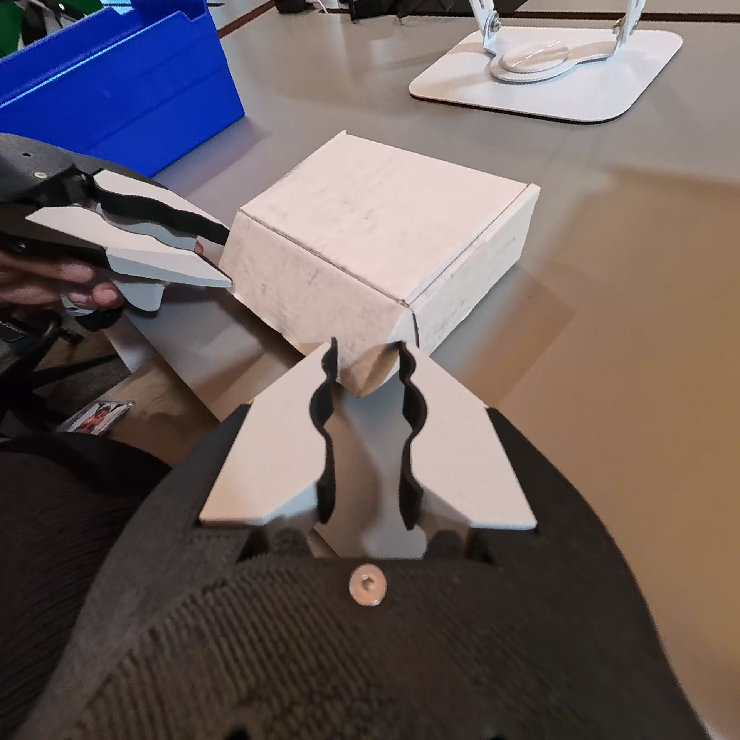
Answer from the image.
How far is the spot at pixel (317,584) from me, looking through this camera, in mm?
It's about 50 millimetres away.

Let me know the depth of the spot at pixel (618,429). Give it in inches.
The depth is 6.0 inches.

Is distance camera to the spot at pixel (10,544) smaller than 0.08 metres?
no

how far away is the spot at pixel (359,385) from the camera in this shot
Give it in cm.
Roughly 15.8 centimetres.

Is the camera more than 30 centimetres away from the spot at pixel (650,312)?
no

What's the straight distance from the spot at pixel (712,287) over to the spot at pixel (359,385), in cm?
Just about 21.1 centimetres.

